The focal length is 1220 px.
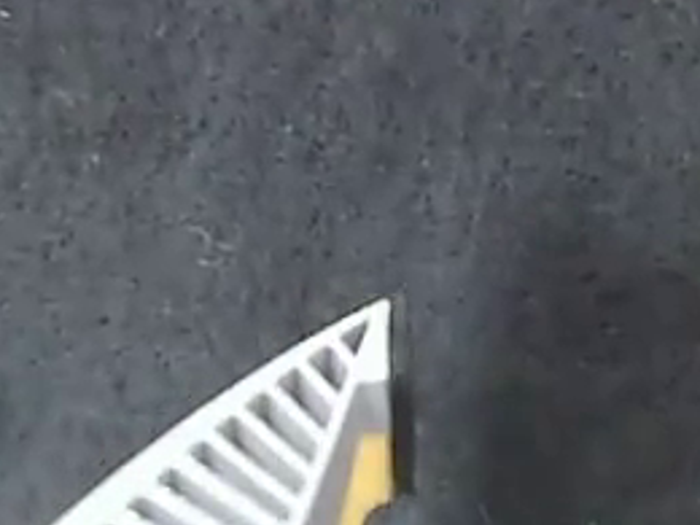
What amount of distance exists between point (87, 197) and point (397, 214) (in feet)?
0.124

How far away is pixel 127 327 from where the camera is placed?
0.151 metres

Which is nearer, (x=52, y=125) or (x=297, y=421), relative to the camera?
(x=297, y=421)

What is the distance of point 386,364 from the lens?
12.1 centimetres

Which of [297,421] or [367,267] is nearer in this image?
[297,421]

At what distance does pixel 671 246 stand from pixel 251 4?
5.8 cm

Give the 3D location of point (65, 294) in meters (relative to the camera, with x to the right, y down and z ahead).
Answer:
(-0.034, 0.004, 0.152)

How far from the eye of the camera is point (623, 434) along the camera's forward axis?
141 mm

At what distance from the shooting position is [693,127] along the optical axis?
0.454ft

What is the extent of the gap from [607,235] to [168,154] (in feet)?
0.175

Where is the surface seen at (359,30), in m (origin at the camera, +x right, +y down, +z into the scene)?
(0.001, -0.028, 0.145)

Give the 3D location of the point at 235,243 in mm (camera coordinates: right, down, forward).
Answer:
(-14, -2, 148)

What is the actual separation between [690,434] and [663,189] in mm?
28

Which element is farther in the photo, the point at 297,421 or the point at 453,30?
the point at 453,30

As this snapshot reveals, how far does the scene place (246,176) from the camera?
148 mm

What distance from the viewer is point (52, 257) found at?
152 mm

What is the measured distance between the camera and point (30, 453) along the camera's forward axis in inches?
6.03

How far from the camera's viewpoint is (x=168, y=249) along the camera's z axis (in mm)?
150

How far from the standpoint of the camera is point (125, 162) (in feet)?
0.493

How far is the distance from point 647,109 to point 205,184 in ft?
0.175

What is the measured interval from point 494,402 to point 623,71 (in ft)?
0.136
